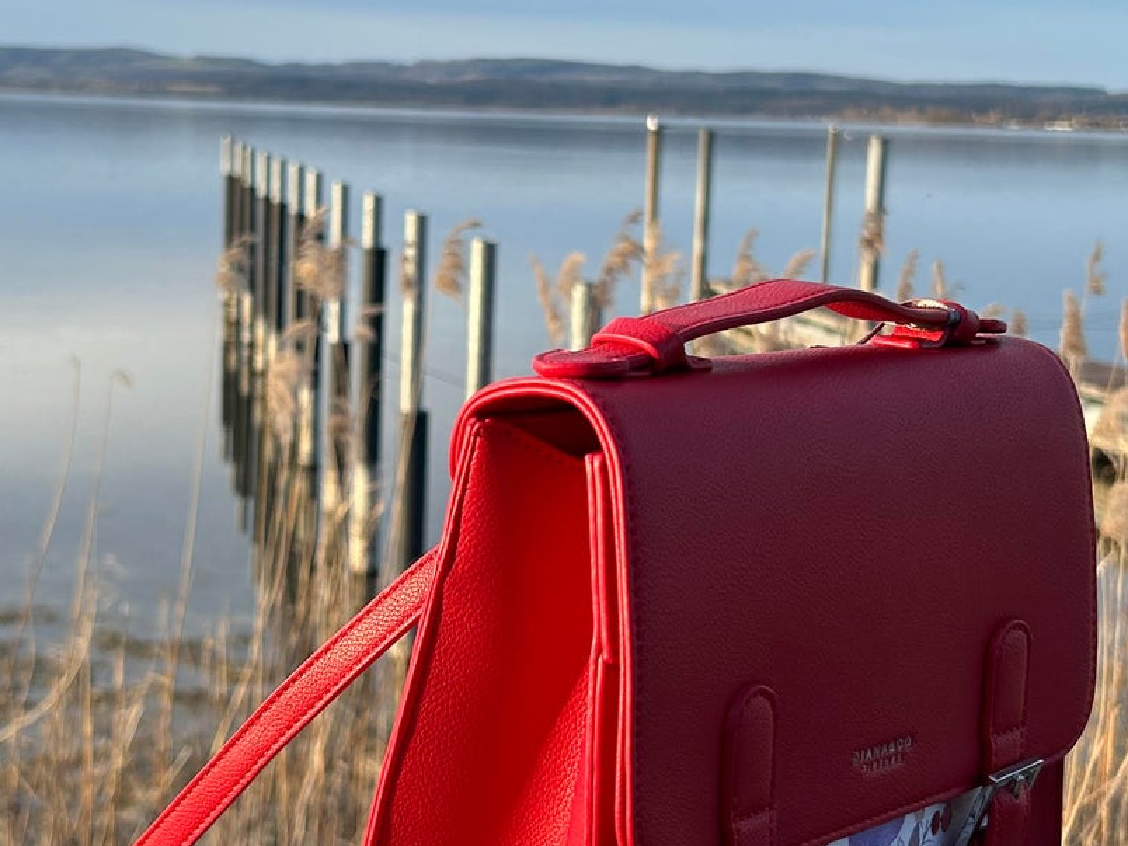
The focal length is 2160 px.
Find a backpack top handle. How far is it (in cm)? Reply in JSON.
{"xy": [742, 313], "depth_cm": 61.9}
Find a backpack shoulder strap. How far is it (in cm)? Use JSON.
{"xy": [194, 829], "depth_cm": 69.3}
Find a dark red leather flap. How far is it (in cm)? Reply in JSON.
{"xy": [834, 589], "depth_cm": 62.4}
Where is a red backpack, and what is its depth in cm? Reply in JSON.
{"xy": [682, 818], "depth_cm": 58.1}
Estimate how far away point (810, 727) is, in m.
0.62
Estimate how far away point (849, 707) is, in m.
0.63
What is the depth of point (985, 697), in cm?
69.1
